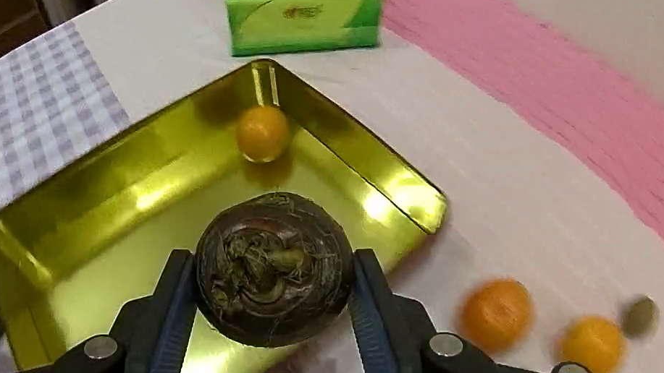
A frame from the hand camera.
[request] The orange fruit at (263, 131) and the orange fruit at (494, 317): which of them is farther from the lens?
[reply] Probably the orange fruit at (263, 131).
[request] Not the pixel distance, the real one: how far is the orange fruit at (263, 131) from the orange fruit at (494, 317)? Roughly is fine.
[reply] I'd say 181 millimetres.
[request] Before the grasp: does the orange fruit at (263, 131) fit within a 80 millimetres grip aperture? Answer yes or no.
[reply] Yes
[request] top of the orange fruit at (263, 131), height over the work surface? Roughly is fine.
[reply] It reaches 34 millimetres.
